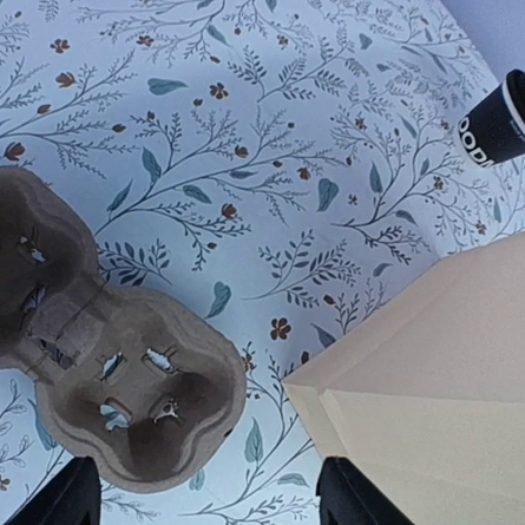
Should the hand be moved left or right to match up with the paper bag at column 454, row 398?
Right.
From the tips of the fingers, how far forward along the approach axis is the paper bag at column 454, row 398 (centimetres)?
3.5 cm.
